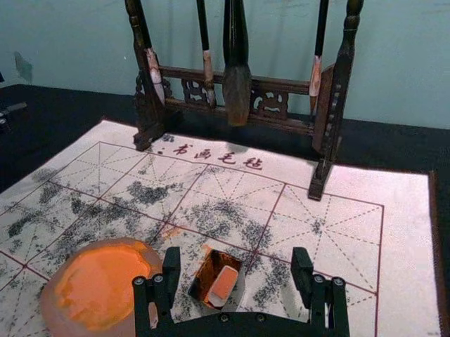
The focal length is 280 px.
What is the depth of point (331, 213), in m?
0.28
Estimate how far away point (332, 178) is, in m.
0.32
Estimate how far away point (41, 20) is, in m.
0.55
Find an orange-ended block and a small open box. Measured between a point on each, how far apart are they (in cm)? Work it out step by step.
Orange-ended block: at (223, 283), depth ≈ 16.2 cm
Small open box: at (204, 277), depth ≈ 20.0 cm
Gap across the image ≈ 1.8 cm
Depth gap = 20.0 − 16.2 = 3.8 cm
Straight-line distance = √(gap across the image² + depth gap²) = √(1.8² + 3.8²) = 4.2 cm
